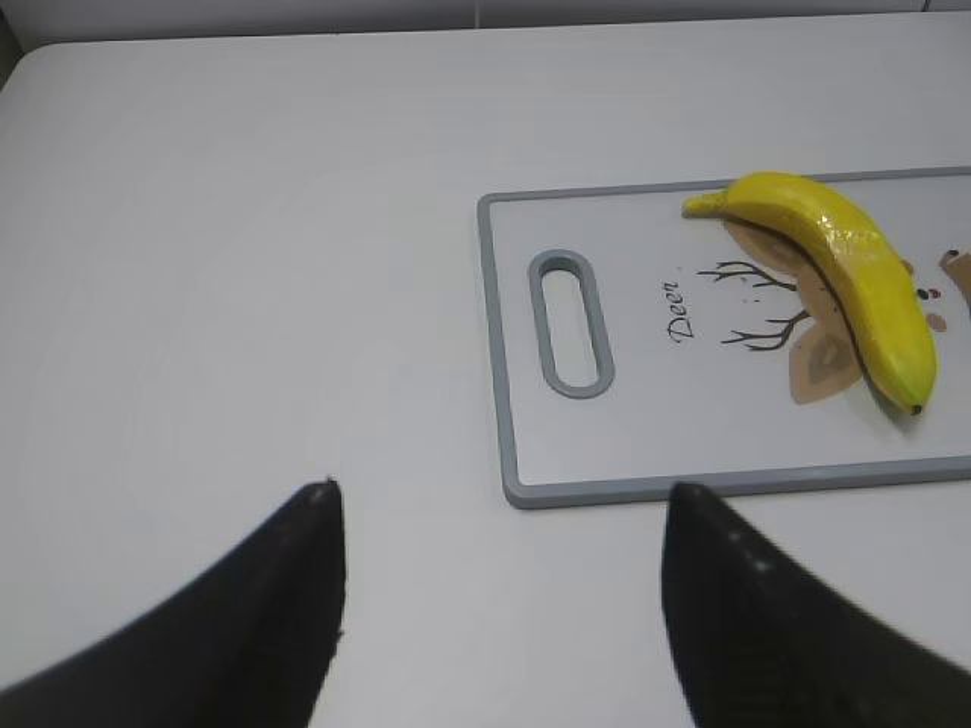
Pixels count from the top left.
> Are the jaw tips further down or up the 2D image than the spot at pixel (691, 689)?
up
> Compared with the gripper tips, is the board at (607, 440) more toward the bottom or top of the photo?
top
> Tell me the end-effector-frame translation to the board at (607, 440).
right by 5.8 cm / down by 11.2 cm / forward by 24.6 cm
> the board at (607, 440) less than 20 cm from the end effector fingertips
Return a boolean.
false
